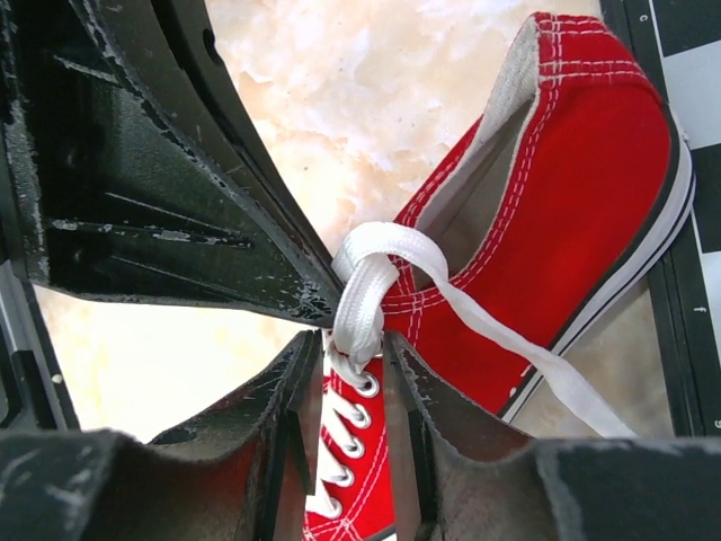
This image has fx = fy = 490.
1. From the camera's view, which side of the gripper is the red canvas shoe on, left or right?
right
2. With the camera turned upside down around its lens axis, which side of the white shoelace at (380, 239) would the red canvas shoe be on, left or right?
left
